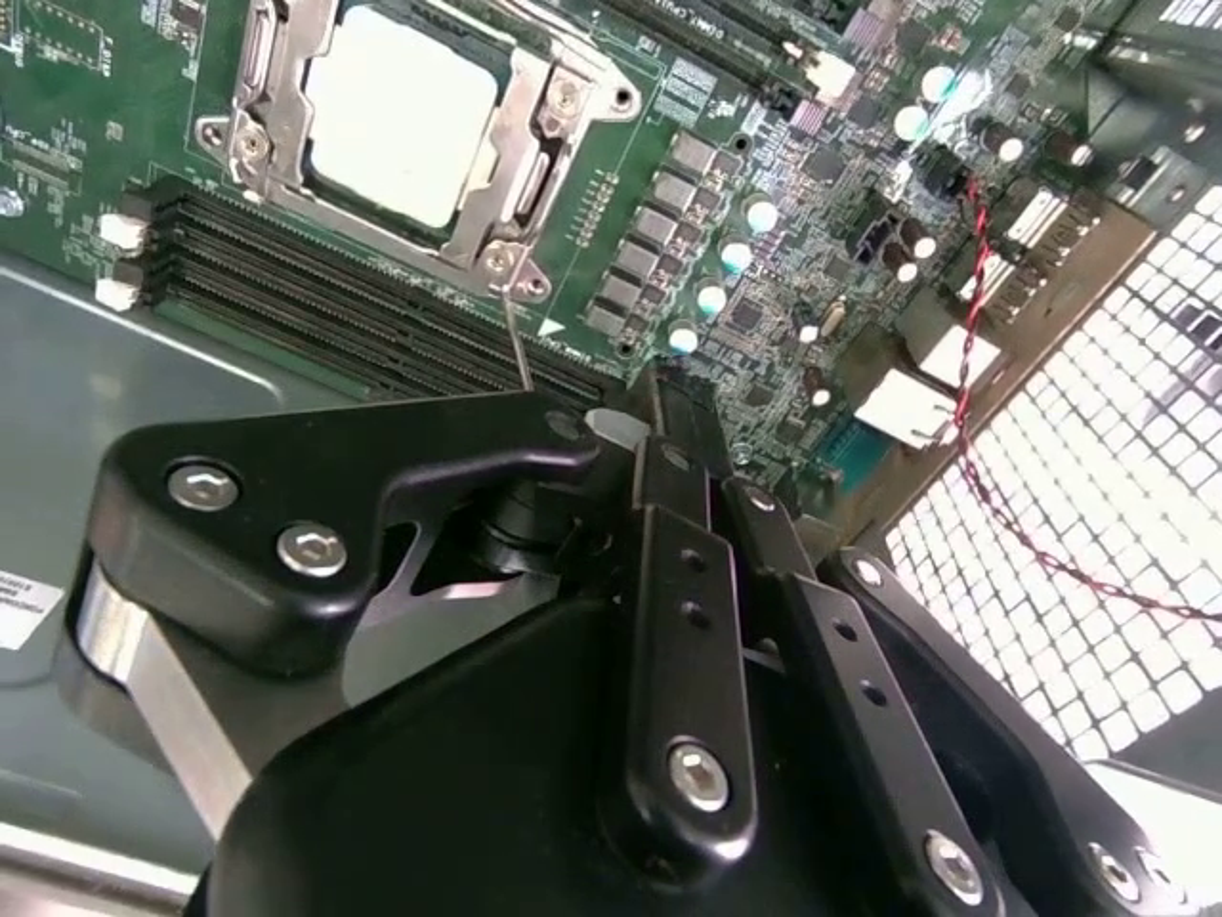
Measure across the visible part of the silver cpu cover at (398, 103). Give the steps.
Physical size ≈ 8.4 cm
Endpoints: (245, 37), (566, 175)
Apparent size = sqrt((566 - 245)^2 + (175 - 37)^2) = 349 px
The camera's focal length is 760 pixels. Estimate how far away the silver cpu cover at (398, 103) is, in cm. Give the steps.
Depth = focal length * physical size / apparent size = 760 * 8.4 / 349 = 18.3 cm
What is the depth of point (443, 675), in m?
0.073
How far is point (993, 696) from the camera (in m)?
0.102
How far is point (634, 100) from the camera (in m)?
0.187
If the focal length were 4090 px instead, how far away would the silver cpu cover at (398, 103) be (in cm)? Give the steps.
Depth = focal length * physical size / apparent size = 4090 * 8.4 / 349 = 98.4 cm
